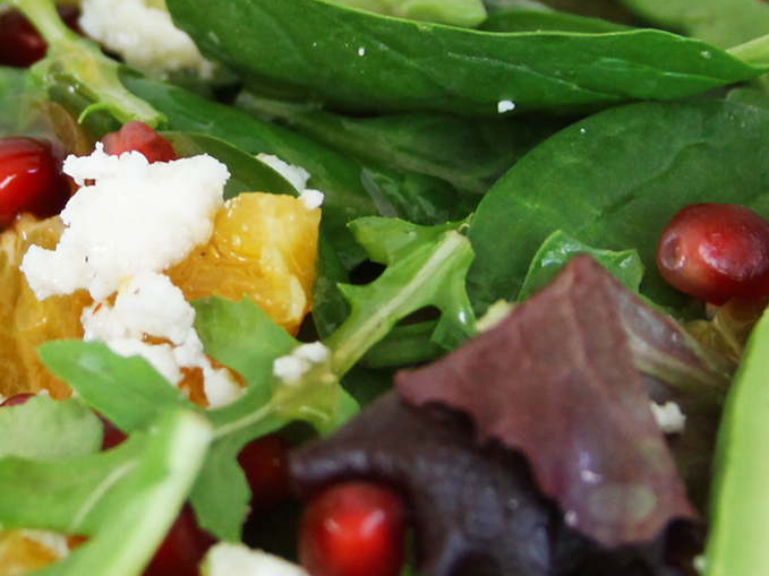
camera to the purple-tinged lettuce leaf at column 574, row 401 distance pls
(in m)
Approx. 0.158 m.
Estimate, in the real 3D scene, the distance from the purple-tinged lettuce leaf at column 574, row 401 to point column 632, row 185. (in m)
Approx. 0.034 m.
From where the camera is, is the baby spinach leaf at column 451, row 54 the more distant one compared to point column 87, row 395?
Yes.
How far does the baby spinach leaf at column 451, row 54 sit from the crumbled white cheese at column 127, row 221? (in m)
Approx. 0.033 m.
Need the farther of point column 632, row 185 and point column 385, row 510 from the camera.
Point column 632, row 185.
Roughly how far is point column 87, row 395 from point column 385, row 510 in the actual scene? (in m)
Approx. 0.022 m.
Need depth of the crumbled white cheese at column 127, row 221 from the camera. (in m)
Approx. 0.173 m.
